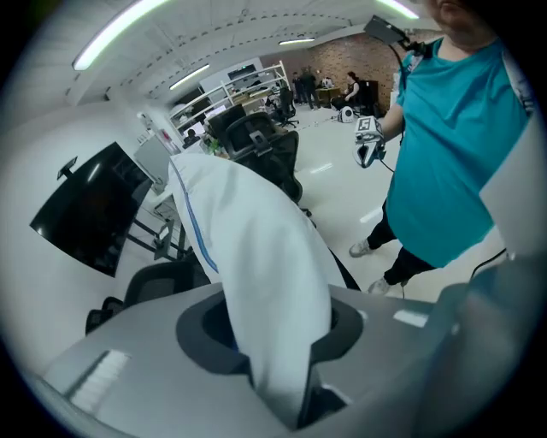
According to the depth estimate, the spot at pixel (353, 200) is 1.4 m from the camera.
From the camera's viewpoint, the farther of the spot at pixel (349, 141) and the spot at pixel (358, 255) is the spot at pixel (349, 141).
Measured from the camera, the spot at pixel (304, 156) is 2.3 m away.
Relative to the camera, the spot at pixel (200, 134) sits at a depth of 2.9 m.
